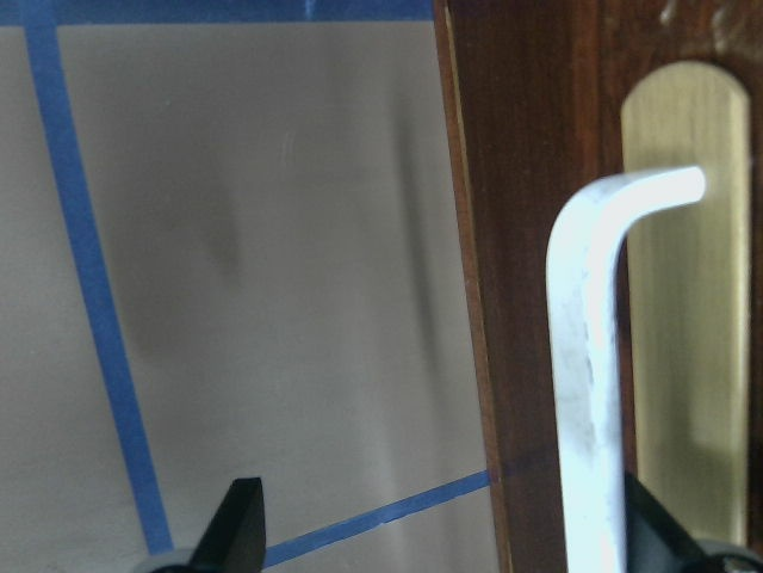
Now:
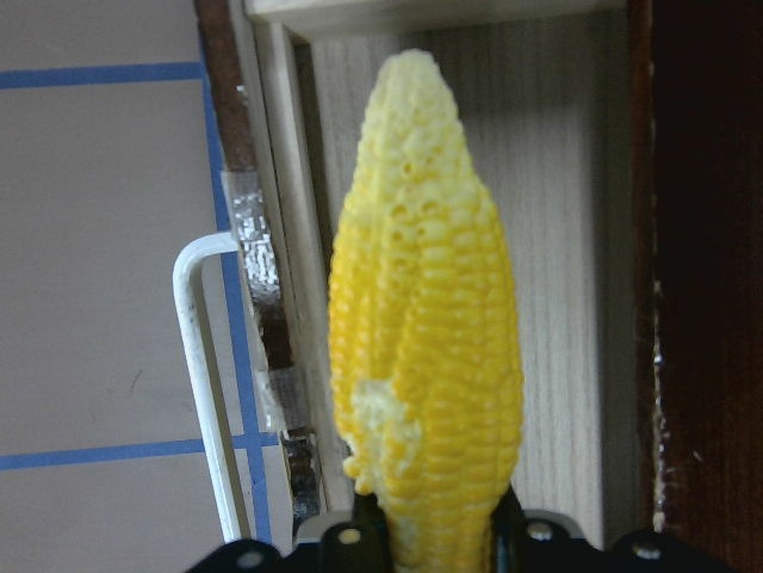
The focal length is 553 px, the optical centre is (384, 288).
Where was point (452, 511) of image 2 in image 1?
moved
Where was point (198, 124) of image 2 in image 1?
[34, 104]
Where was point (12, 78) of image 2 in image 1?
out of view
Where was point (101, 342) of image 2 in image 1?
out of view
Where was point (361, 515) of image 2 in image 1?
on the gripper
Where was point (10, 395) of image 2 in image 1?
out of view
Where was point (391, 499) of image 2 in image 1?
moved
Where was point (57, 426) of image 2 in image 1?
out of view
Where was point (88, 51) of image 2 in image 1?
out of view
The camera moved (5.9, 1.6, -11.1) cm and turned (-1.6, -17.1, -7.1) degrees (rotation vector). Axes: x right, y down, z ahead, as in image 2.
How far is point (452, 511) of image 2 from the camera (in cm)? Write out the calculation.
Match in image 1: it moved, so can't triangulate
Depth ≈ 11.2 cm
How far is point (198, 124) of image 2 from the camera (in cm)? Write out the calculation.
Match in image 1: (34, 104)
Lens distortion: small
Corrected for the turn = (34, 104) rotated by (1.6, 17.1, 7.1) degrees = (253, 82)
Shift in x = 253 − 198 = 55 px
Pixels from centre = 253 − 384 = -131 px
Depth = (focal length × move right − pixels from centre × move ahead) ÷ shift = (553 × 5.9 − (-131) × (-11.1)) ÷ 55 = (3262.7 − 1454.1) ÷ 55 = 1808.6 ÷ 55 = 32.9 cm
